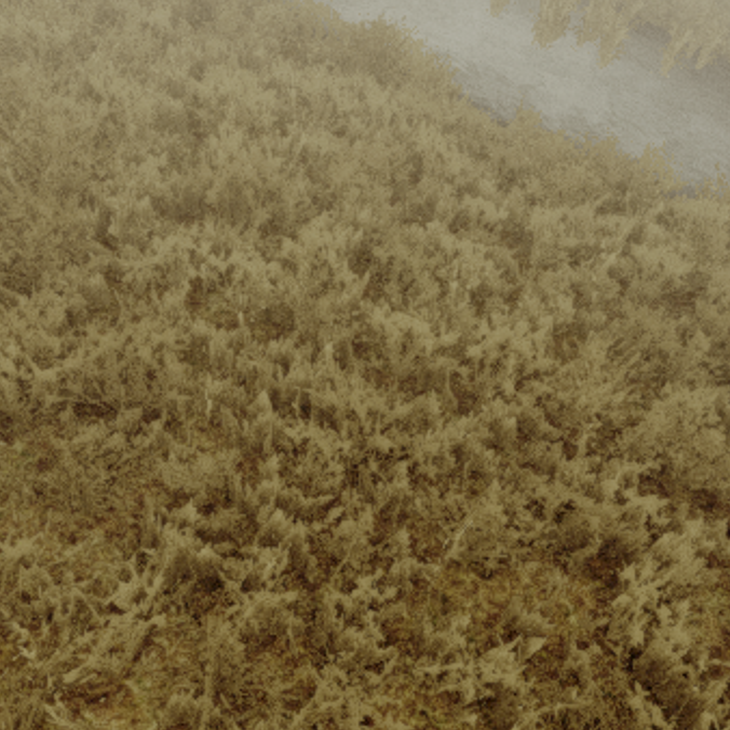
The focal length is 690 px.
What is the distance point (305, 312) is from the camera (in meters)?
5.02

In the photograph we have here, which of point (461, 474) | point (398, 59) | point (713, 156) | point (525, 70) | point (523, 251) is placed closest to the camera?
point (461, 474)

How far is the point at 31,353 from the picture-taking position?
4090 mm

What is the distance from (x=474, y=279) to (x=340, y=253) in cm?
105

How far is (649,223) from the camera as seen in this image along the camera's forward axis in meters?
6.46

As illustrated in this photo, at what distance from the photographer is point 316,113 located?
6.82 m

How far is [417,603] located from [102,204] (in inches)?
142

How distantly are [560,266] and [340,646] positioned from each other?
3.89 m

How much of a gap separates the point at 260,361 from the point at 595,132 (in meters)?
6.16

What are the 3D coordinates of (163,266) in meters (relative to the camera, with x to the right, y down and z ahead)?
(-1.35, -0.68, 4.95)

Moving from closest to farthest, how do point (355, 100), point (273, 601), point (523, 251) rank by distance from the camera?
point (273, 601), point (523, 251), point (355, 100)

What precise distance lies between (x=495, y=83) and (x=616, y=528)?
21.1ft

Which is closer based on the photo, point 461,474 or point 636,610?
point 636,610

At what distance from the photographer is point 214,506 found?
411cm

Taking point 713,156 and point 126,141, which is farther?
point 713,156

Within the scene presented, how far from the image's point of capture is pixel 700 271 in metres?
6.20

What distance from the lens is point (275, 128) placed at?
624cm

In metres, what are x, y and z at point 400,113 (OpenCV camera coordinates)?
(0.39, -2.49, 6.81)

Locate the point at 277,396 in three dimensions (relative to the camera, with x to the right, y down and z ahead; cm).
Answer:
(-53, 20, 452)

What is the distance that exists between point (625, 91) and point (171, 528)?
8869 millimetres

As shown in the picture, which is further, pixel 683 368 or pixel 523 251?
pixel 523 251

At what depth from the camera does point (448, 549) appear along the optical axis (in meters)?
3.76

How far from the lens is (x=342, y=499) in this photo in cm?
403
